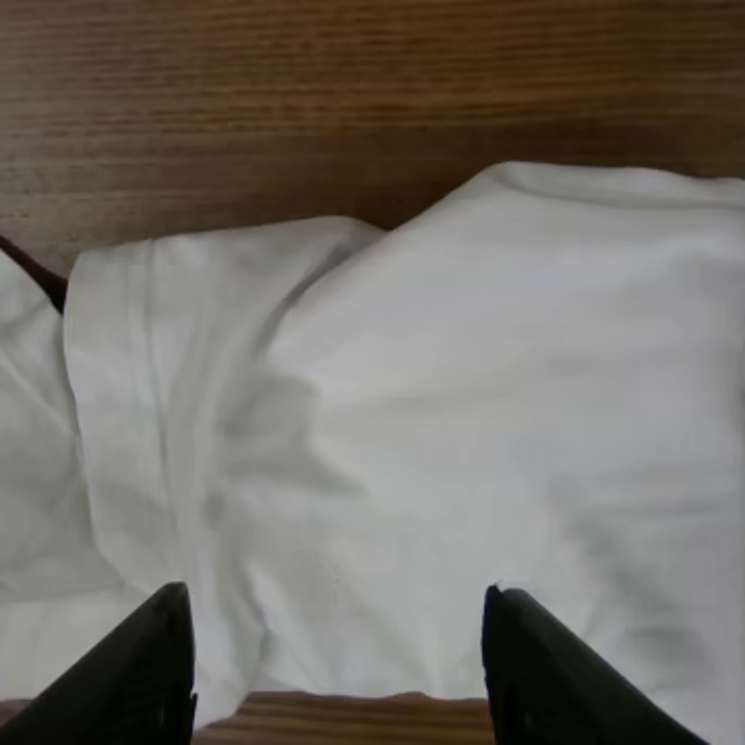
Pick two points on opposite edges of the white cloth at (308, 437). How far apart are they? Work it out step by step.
Physical size ≈ 14.2 cm
Opposite edges: (298, 687), (317, 220)
Size in pixels = √((317 - 298)² + (687 - 220)²) = 467 px
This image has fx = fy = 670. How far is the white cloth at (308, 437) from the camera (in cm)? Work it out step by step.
Distance from the camera = focal length × physical size / size in pixels = 670 × 14.2 / 467 = 20.4 cm
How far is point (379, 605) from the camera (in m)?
0.204
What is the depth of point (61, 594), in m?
0.223
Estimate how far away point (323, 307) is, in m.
0.185
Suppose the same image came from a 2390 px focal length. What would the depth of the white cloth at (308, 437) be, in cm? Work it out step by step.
Distance from the camera = focal length × physical size / size in pixels = 2390 × 14.2 / 467 = 72.7 cm
